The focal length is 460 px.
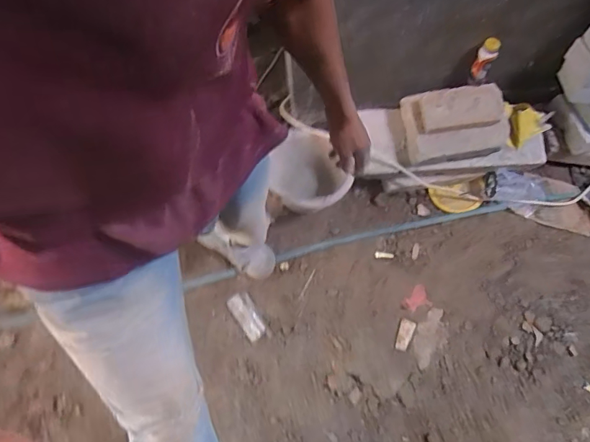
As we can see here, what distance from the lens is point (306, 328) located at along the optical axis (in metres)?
1.31

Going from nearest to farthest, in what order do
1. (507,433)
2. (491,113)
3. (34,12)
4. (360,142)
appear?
1. (34,12)
2. (360,142)
3. (507,433)
4. (491,113)

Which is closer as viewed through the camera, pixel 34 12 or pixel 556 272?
pixel 34 12

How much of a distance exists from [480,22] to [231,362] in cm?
115.2

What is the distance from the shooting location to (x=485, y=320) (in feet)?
4.26

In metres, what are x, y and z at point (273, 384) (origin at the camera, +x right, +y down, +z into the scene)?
(-0.050, 0.428, 1.240)

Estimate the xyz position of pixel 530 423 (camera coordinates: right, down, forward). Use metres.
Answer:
(0.641, 0.554, 1.182)

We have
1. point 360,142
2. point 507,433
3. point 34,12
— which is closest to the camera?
point 34,12

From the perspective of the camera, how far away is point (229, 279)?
1.41 metres

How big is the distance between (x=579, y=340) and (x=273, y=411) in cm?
91.8

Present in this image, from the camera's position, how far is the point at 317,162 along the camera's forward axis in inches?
59.09

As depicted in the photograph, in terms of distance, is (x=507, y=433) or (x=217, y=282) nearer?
(x=507, y=433)

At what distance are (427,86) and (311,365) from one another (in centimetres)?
86.7

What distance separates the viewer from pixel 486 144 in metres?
1.31

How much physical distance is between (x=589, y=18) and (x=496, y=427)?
1203 millimetres

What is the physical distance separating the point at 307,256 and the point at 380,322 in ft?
0.96

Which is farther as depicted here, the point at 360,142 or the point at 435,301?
the point at 435,301

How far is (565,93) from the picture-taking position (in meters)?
1.44

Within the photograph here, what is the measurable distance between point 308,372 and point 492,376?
516mm

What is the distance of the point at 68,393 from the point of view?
4.168ft

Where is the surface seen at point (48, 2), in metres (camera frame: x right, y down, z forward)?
(-0.094, -0.086, 0.193)

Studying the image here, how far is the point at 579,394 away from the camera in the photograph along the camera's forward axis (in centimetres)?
121.4

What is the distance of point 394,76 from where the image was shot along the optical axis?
127.0 cm
